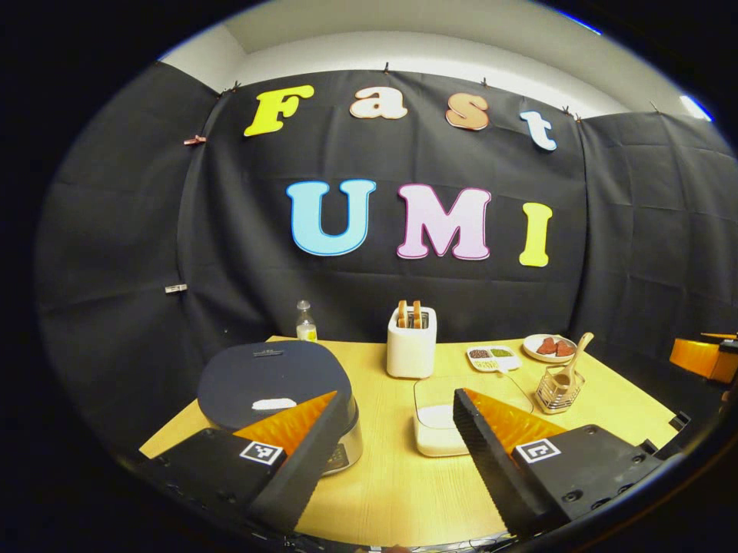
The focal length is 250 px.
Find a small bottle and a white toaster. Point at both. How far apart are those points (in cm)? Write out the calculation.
Small bottle: pixel (304, 323), depth ≈ 69.9 cm
White toaster: pixel (412, 342), depth ≈ 56.0 cm
Offset in the image plane ≈ 31.8 cm
Depth offset = 69.9 - 56.0 = 13.9 cm
Total distance = sqrt(offset in the image plane^2 + depth offset^2) = sqrt(31.8^2 + 13.9^2) = 34.7 cm
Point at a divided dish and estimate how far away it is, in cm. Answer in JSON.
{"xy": [493, 357], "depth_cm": 67.2}
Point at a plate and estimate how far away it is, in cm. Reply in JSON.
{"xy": [533, 346], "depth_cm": 71.5}
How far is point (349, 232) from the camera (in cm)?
81.2
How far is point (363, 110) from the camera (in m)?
0.75
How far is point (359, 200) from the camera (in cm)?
80.3
